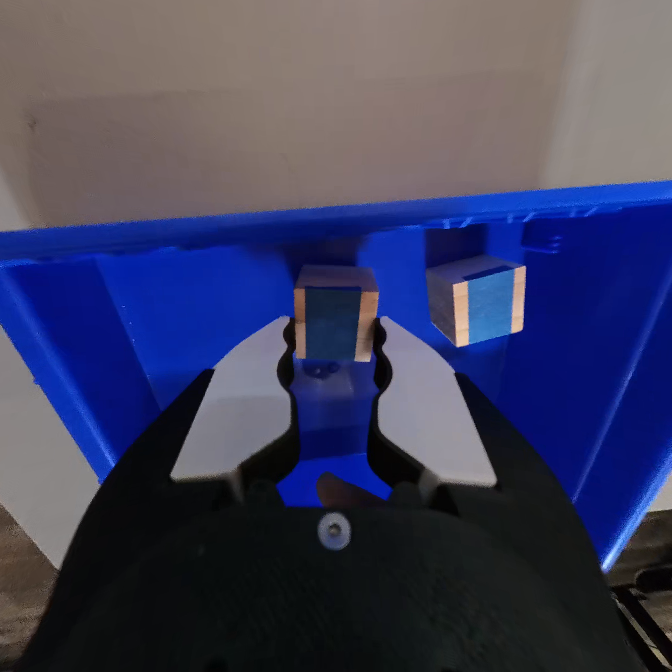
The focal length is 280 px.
i need the depth for the spot at pixel x=595, y=473
Use inches. Number only. 6.1
Estimate how far from the lens the spot at pixel x=39, y=219 is. Use inches. Number only. 6.1
Please report the distance between the lens and the spot at pixel x=271, y=306. Use inches. Number only. 7.3
What's the length of the vector from the spot at pixel x=595, y=473 to the spot at pixel x=266, y=98 in inches? Number only. 10.4
